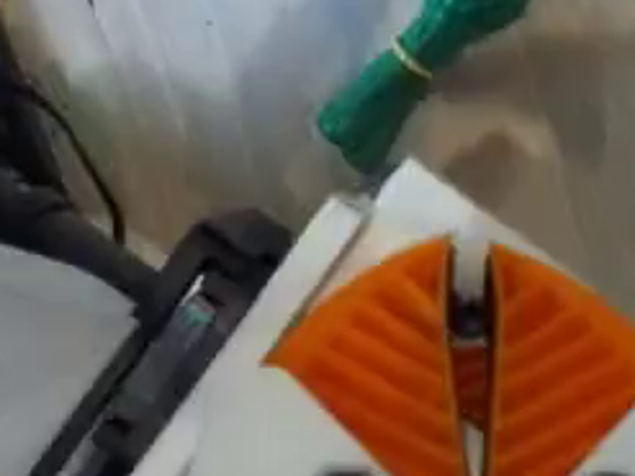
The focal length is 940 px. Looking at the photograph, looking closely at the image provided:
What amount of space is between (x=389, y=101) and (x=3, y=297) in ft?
0.684

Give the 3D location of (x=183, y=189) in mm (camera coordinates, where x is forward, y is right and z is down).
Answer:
(398, -53, -20)

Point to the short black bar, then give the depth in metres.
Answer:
[111, 459], 0.202 metres

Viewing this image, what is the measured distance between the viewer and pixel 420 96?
14.02 inches

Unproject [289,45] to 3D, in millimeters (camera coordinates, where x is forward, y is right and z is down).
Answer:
(377, -10, -76)

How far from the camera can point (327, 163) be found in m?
0.380

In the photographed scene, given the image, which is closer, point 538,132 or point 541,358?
point 541,358

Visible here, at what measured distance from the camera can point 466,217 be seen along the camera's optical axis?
0.208 meters

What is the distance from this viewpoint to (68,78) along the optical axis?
15.89 inches

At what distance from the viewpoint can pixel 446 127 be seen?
36.6 centimetres

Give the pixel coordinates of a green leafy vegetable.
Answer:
(422,29)

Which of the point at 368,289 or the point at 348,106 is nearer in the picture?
the point at 368,289

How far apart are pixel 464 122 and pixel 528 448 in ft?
0.828

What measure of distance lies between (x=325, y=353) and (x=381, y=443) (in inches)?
0.92

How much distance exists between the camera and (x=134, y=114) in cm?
39.9

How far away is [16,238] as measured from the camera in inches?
8.12

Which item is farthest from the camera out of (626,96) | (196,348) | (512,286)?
(626,96)

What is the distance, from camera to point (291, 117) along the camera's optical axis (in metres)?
0.381

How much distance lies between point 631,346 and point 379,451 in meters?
0.045
